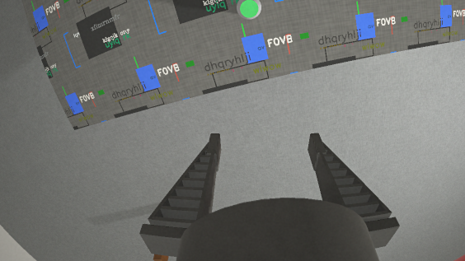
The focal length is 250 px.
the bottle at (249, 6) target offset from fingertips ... left: 10 mm, up: 55 mm, forward: 286 mm
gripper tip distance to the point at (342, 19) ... 448 mm
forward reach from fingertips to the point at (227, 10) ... 400 mm
